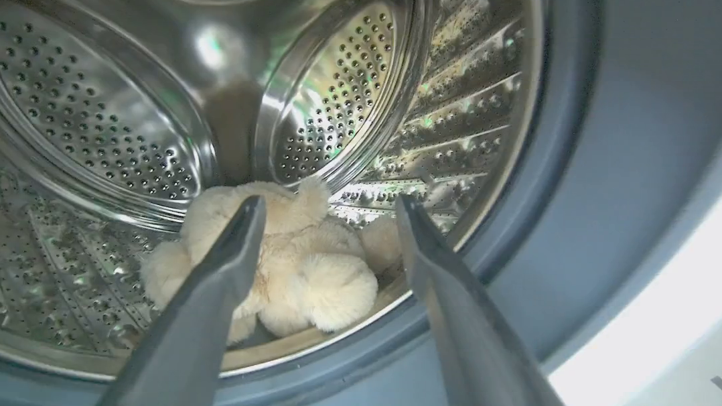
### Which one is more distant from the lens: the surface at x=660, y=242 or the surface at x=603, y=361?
The surface at x=603, y=361

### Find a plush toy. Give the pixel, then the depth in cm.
x=286, y=267, 27.7 cm

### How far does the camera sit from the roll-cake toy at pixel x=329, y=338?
This image doesn't seem to have a roll-cake toy in it.

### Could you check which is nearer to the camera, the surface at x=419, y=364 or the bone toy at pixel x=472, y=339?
The camera can't see the bone toy from here.

